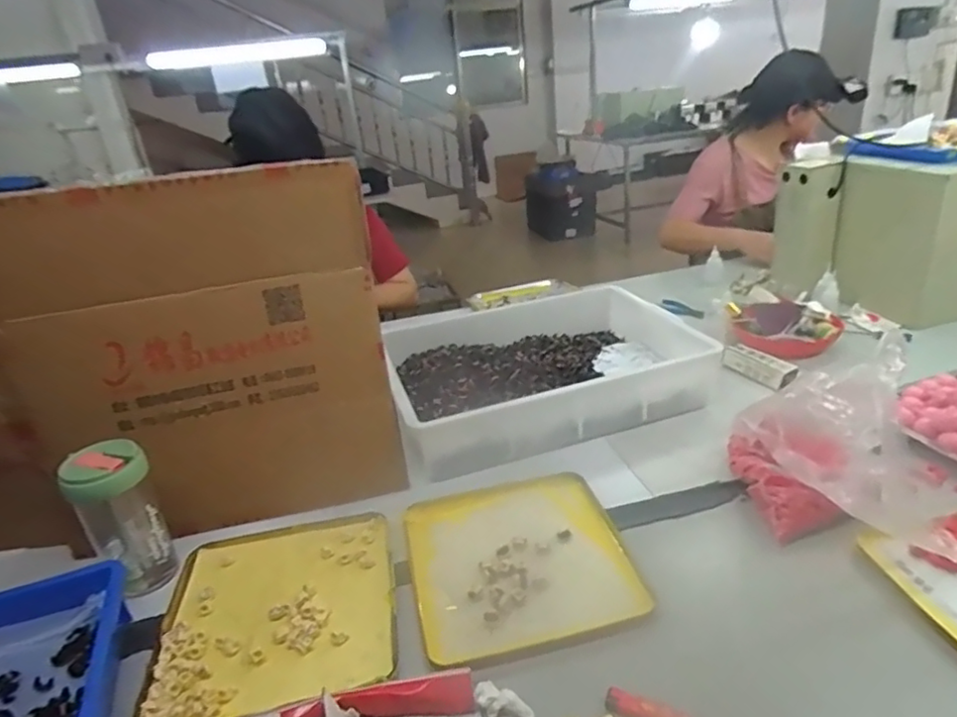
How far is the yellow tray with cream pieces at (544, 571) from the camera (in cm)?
68.9
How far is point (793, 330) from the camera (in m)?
1.079
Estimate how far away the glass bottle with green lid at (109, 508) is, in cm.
66.8
